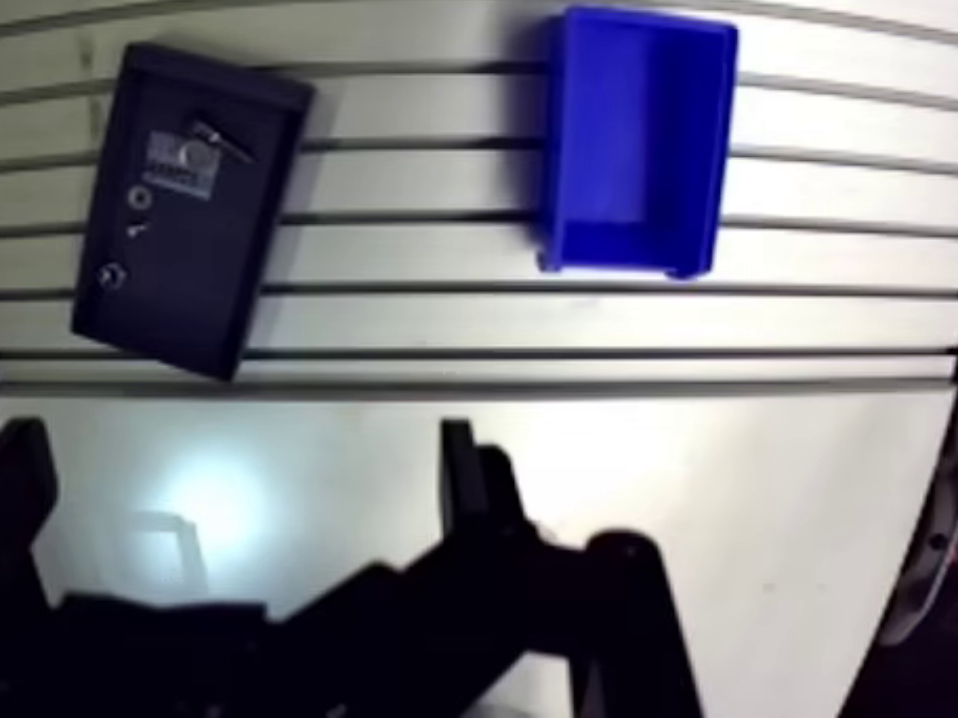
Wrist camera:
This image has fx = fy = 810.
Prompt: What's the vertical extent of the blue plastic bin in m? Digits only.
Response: 0.076

